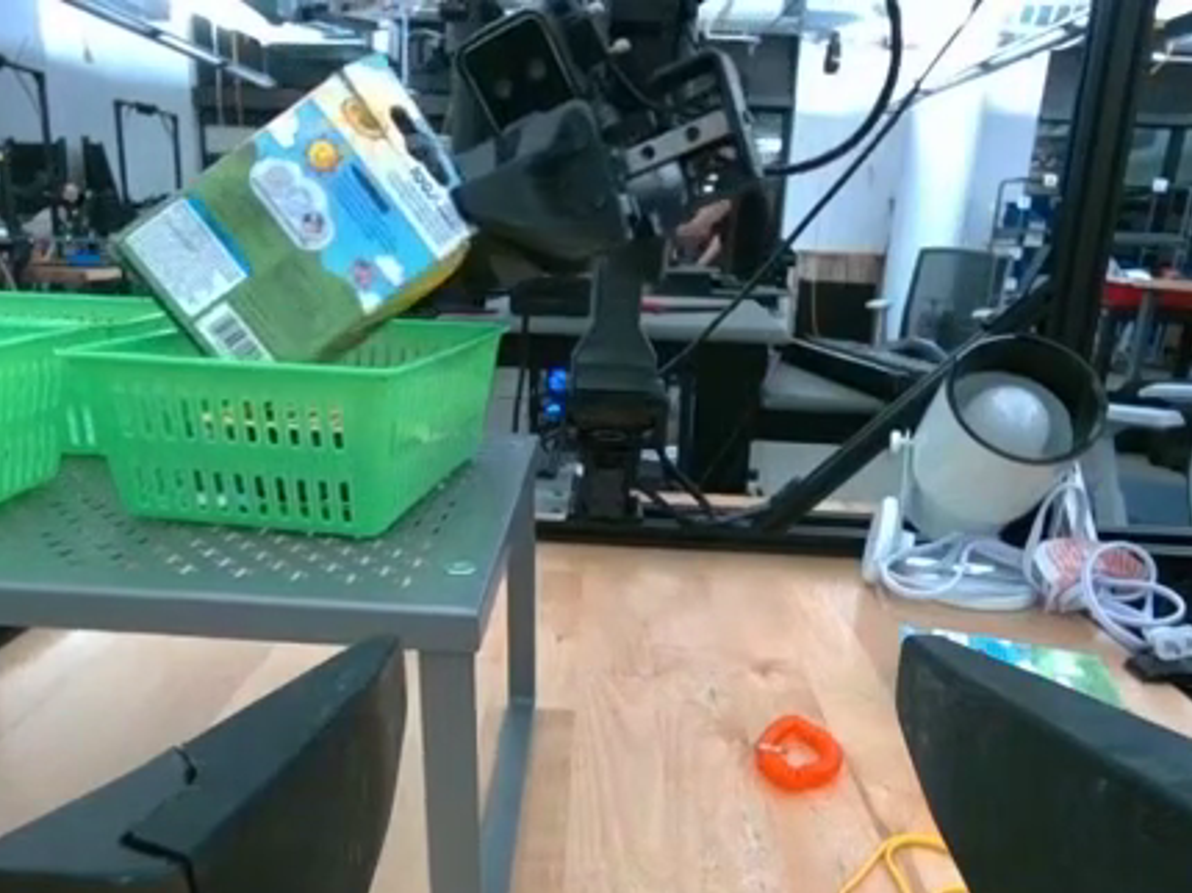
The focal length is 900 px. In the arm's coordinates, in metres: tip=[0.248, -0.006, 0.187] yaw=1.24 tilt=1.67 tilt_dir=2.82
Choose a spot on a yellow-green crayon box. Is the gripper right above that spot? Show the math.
Yellow-green crayon box: at (309, 237)
Spot straight below the gripper: below the picture
Gap right in the picture ~ -0.105 m
Gap up in the picture ~ 0.227 m
Picture right, in the arm's axes = (cos(yaw), sin(yaw)) = (cos(1.24), sin(1.24)) = (0.325, 0.946)
Picture up, in the arm's axes = (-sin(yaw), cos(yaw)) = (-0.946, 0.325)
Move = gap right * picture right + gap up * picture up = -0.105 * (0.325, 0.946) + 0.227 * (-0.946, 0.325) = (-0.249, -0.026) m
New position = tip + move = (0.248, -0.006) + (-0.249, -0.026) = (-0.001, -0.032) m
Length of the move = sqrt((-0.249)**2 + (-0.026)**2) = 0.250 m
Lined up (within 0.02 m)? 0.250 >= 0.02, so no
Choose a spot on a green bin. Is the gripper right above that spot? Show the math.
Green bin: at (303, 447)
Spot straight below the gripper: below the picture
Gap right in the picture ~ -0.097 m
Gap up in the picture ~ 0.181 m
Picture right, in the arm's axes = (cos(yaw), sin(yaw)) = (cos(1.24), sin(1.24)) = (0.325, 0.946)
Picture up, in the arm's axes = (-sin(yaw), cos(yaw)) = (-0.946, 0.325)
Move = gap right * picture right + gap up * picture up = -0.097 * (0.325, 0.946) + 0.181 * (-0.946, 0.325) = (-0.203, -0.033) m
New position = tip + move = (0.248, -0.006) + (-0.203, -0.033) = (0.045, -0.039) m
Length of the move = sqrt((-0.203)**2 + (-0.033)**2) = 0.206 m
Lined up (within 0.02 m)? 0.206 >= 0.02, so no
